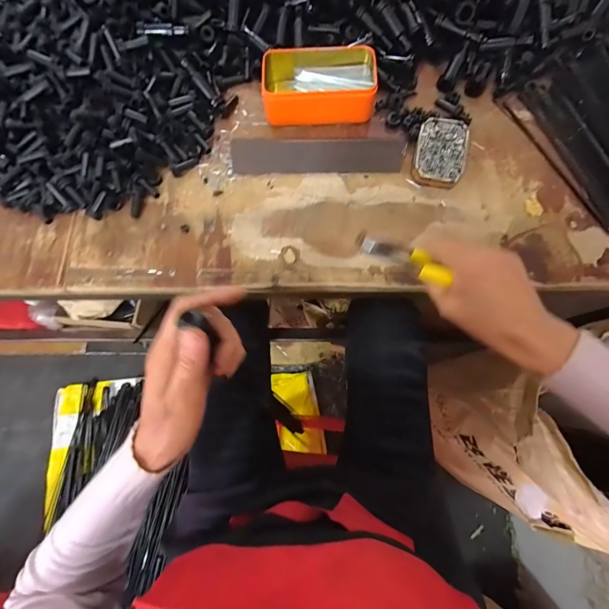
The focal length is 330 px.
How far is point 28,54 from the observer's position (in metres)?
0.397

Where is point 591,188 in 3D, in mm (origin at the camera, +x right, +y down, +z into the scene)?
(361, -146, 413)

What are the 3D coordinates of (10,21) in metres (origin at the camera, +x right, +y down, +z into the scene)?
(-0.355, -0.342, 0.398)

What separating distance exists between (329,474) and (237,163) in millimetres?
457

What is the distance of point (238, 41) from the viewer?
0.459m

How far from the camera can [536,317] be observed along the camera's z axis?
0.284 meters

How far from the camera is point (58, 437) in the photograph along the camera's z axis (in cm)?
104.2

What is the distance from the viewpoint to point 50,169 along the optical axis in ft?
1.358

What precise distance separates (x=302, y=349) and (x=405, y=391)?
63.6cm

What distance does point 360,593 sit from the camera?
0.230 metres

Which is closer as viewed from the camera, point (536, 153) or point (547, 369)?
point (547, 369)

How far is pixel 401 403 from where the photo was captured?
0.465 meters

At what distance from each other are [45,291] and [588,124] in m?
0.711

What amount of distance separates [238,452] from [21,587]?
0.237 m

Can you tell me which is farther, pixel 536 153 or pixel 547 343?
pixel 536 153

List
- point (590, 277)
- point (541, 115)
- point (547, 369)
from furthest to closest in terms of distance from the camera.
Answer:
point (541, 115)
point (590, 277)
point (547, 369)

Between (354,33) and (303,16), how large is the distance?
0.071 metres

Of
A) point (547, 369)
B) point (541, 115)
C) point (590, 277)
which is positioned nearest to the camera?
point (547, 369)

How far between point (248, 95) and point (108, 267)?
0.302 metres

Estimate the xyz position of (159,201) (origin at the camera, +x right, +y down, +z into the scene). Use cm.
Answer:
(-18.8, -13.4, 42.8)

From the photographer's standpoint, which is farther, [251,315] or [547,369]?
[251,315]

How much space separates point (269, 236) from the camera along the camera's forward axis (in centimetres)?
41.8

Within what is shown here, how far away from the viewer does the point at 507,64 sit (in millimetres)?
439
